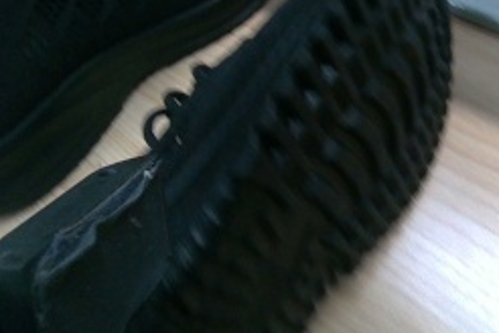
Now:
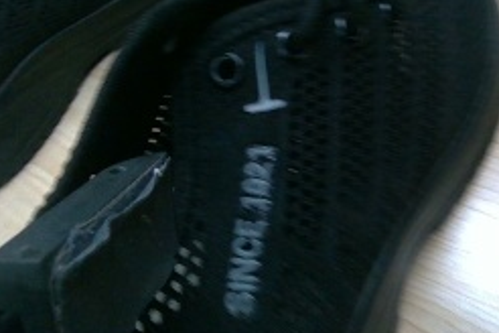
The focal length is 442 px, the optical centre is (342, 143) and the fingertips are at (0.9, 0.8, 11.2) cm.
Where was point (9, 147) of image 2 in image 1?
[41, 168]
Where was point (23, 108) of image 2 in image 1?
[64, 126]
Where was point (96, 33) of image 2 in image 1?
[154, 49]
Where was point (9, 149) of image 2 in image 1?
[41, 170]
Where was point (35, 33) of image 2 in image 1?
[94, 44]
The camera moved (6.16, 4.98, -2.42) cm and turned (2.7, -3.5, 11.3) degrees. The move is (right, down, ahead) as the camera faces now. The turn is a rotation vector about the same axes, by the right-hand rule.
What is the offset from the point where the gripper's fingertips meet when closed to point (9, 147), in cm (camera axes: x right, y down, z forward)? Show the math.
Match in image 1: (41, 168)
Lens distortion: small
Without the rotation = (41, 168) rotated by (-2.7, 3.5, -11.3) degrees = (89, 242)
Parallax in y = 242 − 147 = 95 px
Pixels from centre = 242 − 143 = 99 px
Depth = (focal length × move down − pixels from centre × move ahead) / parallax = (442 × 4.98 − 99 × (-2.42)) / 95 = (2201.16 − (-239.58)) / 95 = 2440.74 / 95 = 25.7 cm
Right of the camera ≈ -19.7 cm
Down from the camera ≈ 0.2 cm
From the fingertips = (right, down, depth) − fingertips = (-19.7, 0.2, 25.7) − (0.9, 0.8, 11.2) = (-20.6, -0.6, 14.5) cm
Is that point where the fingertips would close? no
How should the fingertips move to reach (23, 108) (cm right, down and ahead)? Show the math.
Match in image 1: (64, 126)
Lens distortion: small
Without the rotation = (64, 126) rotated by (-2.7, 3.5, -11.3) degrees = (104, 197)
Parallax in y = 197 − 108 = 89 px
Pixels from centre = 197 − 143 = 54 px
Depth = (focal length × move down − pixels from centre × move ahead) / parallax = (442 × 4.98 − 54 × (-2.42)) / 89 = (2201.16 − (-130.68)) / 89 = 2331.84 / 89 = 26.2 cm
Right of the camera ≈ -19.2 cm
Down from the camera ≈ -2.1 cm
From the fingertips = (right, down, depth) − fingertips = (-19.2, -2.1, 26.2) − (0.9, 0.8, 11.2) = (-20.1, -2.9, 15.0) cm
Is that point where the fingertips would close? no
